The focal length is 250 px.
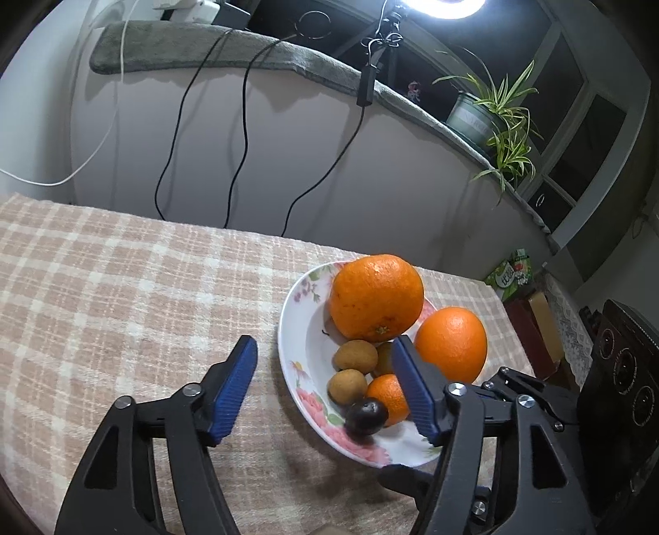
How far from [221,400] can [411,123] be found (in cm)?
43.9

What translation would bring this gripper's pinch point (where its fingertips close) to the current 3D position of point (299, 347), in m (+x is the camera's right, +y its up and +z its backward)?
(-0.016, -0.013, -0.030)

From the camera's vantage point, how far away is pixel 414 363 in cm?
9.4

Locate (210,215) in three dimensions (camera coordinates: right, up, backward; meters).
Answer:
(-0.203, 0.104, -0.411)

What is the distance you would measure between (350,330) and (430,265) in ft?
1.851

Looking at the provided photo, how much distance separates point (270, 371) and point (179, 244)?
0.133 meters

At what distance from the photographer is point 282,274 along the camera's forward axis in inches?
9.04

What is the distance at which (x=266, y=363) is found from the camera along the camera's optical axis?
167 millimetres

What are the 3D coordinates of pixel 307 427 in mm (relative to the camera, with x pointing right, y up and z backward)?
(-12, -102, -147)

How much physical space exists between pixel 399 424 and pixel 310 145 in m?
0.378

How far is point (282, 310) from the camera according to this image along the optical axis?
161mm

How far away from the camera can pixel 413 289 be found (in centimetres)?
17.0

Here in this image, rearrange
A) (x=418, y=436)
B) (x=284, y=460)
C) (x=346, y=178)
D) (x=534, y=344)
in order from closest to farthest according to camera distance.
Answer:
(x=284, y=460)
(x=418, y=436)
(x=346, y=178)
(x=534, y=344)

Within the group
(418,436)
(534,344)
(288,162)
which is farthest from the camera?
(534,344)

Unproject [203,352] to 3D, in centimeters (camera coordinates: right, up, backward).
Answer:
(-8.1, -5.2, -14.9)

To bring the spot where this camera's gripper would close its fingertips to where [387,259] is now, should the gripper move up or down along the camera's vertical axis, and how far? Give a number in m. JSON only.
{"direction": "up", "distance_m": 0.046}

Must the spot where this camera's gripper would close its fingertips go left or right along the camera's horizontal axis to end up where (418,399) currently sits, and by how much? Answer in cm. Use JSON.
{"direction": "right", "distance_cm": 3.4}

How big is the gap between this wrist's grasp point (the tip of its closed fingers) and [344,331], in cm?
5.6

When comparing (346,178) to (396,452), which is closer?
(396,452)

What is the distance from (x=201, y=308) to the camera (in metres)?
0.170

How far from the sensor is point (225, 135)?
12.31 inches

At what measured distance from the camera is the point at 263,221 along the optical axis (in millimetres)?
449

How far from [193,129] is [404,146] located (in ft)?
1.119

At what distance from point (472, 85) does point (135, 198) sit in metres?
1.456

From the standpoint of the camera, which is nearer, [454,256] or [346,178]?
[346,178]

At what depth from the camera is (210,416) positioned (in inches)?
2.51

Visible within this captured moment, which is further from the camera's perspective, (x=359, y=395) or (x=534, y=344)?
(x=534, y=344)
